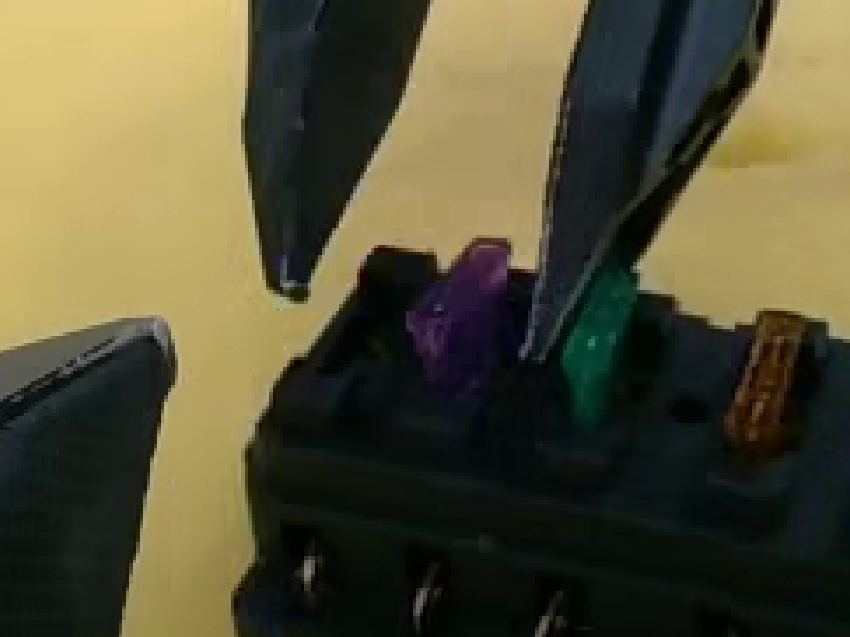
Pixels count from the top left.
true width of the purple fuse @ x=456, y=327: 1.2 cm
